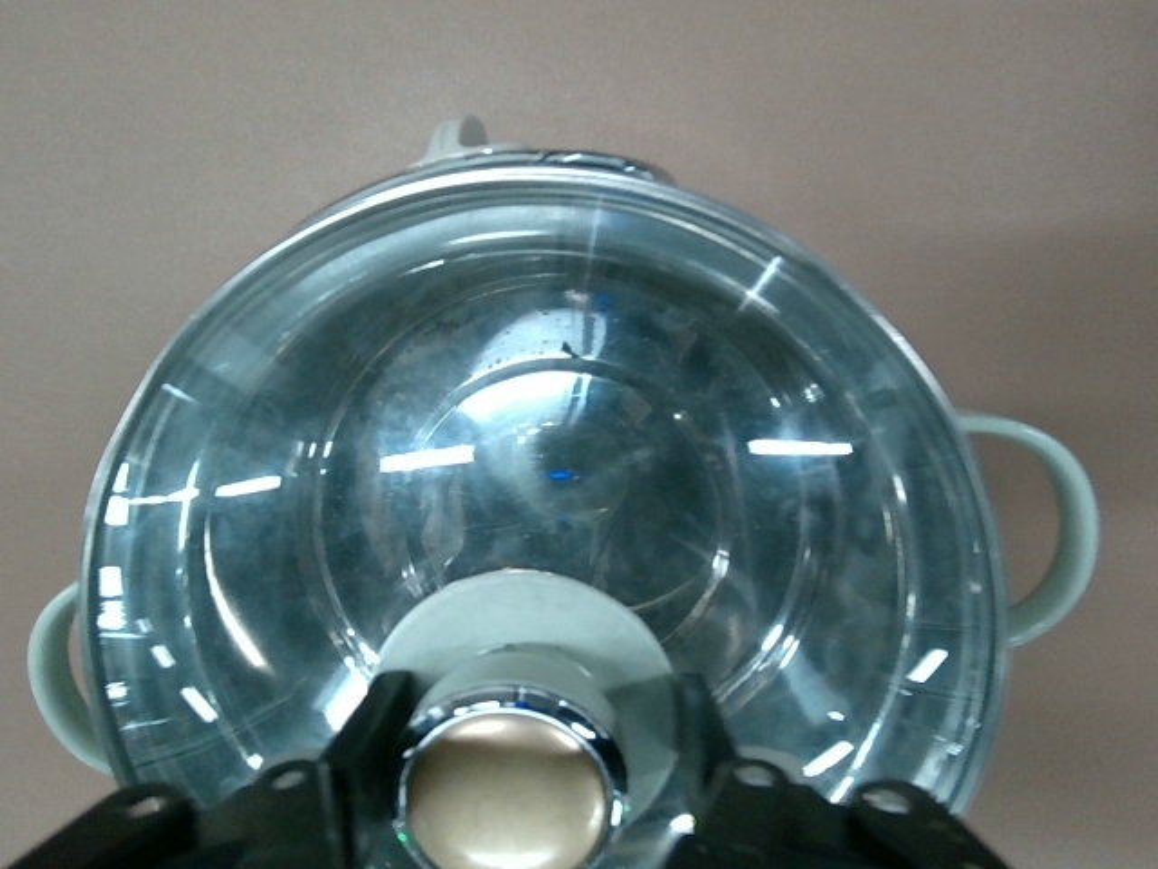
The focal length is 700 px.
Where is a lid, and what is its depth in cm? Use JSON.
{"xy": [552, 362], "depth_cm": 21.2}
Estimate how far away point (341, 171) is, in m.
0.289
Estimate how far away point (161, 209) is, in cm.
29.4
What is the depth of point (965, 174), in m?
0.284
